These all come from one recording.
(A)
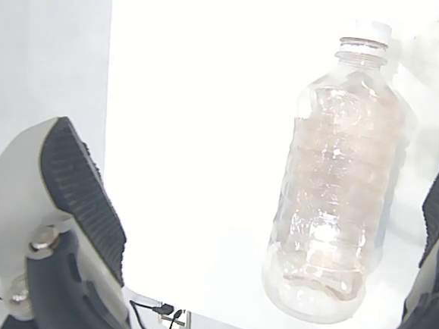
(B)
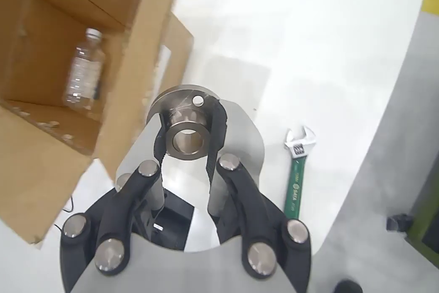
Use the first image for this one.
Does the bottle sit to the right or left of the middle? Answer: right
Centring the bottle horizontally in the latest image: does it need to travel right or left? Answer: right
